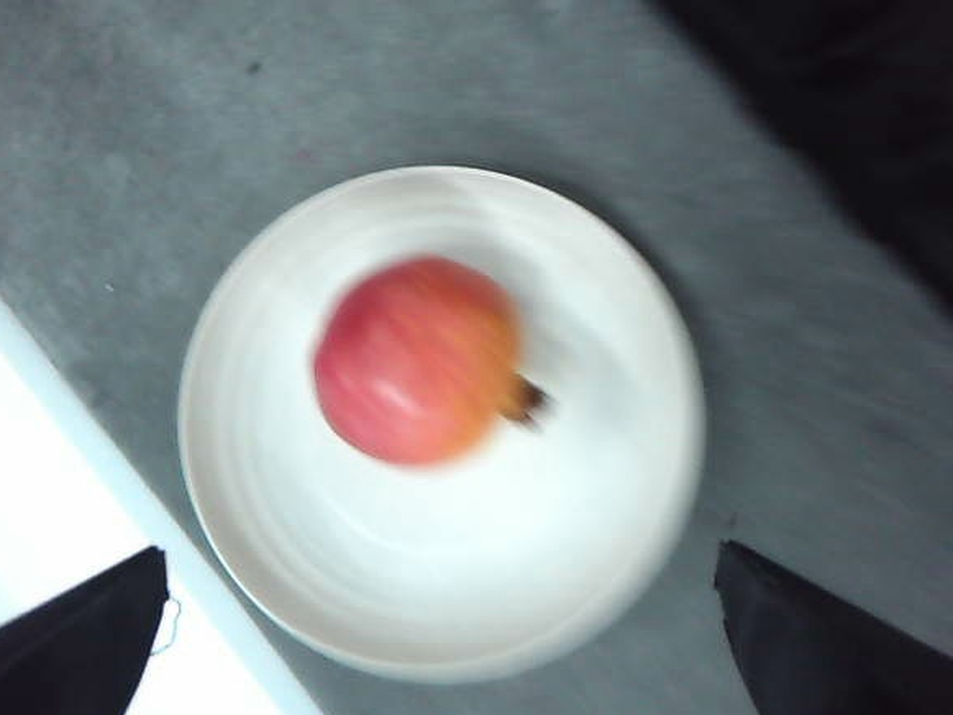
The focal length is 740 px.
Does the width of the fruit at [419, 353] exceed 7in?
Nope
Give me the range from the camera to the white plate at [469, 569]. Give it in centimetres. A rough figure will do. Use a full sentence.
From the viewpoint of this photo, the white plate at [469, 569] is 30cm away.
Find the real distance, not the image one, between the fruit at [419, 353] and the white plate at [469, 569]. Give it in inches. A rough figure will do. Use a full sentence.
The white plate at [469, 569] lies at a distance from the fruit at [419, 353] of about 4in.
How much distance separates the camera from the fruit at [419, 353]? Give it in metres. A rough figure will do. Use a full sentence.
The estimated depth of the fruit at [419, 353] from the camera is 0.24m.
